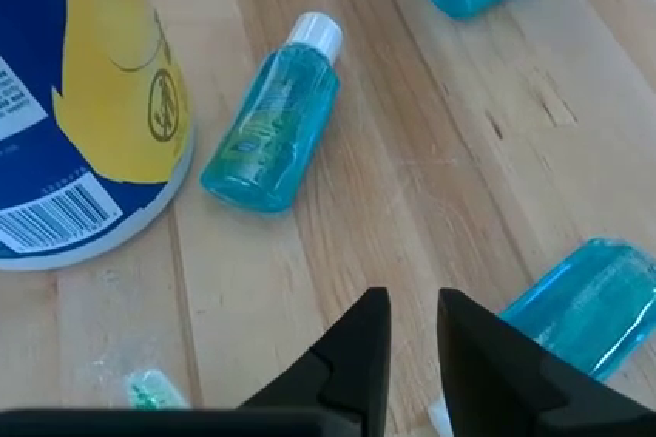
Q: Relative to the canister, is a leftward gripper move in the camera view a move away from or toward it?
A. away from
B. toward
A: B
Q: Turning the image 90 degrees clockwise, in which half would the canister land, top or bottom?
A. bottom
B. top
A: B
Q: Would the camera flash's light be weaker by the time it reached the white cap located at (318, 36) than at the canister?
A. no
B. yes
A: B
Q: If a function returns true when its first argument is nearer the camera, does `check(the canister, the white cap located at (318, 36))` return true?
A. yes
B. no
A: A
